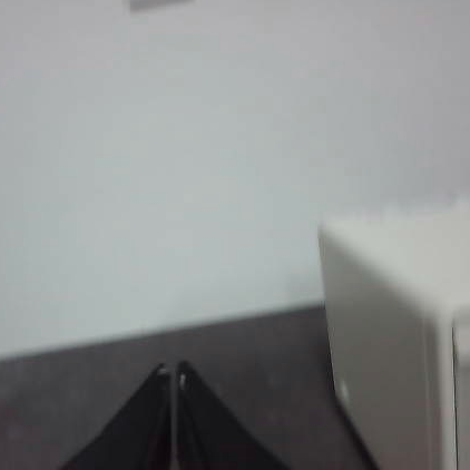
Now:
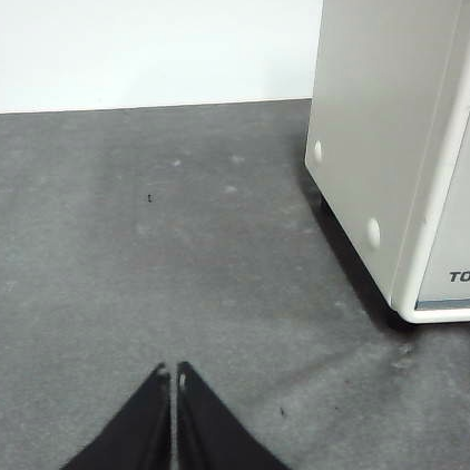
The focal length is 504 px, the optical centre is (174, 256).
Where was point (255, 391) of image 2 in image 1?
out of view
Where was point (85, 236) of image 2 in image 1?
out of view
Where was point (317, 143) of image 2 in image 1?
[343, 385]
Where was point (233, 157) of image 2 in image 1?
[270, 380]
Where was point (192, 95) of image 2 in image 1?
[223, 312]
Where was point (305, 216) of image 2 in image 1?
[346, 446]
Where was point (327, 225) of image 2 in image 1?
[369, 455]
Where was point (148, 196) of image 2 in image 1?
hidden
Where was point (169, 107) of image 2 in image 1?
[205, 325]
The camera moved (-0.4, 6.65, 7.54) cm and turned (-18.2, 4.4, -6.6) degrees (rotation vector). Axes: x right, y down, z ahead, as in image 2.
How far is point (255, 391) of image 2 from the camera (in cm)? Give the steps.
Match in image 1: out of view, so can't triangulate
Estimated depth ≈ 27.0 cm
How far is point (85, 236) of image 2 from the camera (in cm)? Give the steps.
Match in image 1: out of view, so can't triangulate
Estimated depth ≈ 41.4 cm
